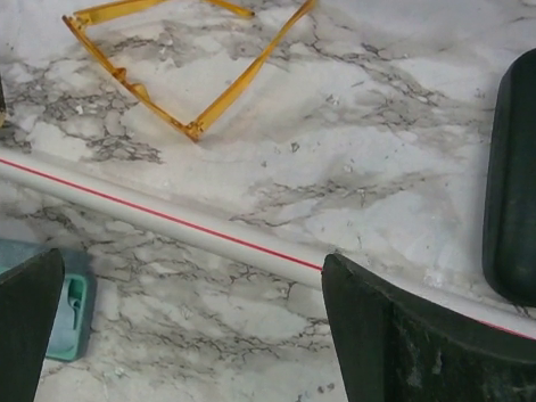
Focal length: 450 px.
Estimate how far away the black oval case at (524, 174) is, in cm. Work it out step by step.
True size ~ 15.7 cm
Endpoints: (524, 54), (524, 305)
Size in the image = 305 - 54 = 251 px
Depth = focal length * true size / size in the image = 450 * 15.7 / 251 = 28.1 cm
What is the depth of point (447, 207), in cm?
29.9
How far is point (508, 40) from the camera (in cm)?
30.7
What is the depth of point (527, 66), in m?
0.28
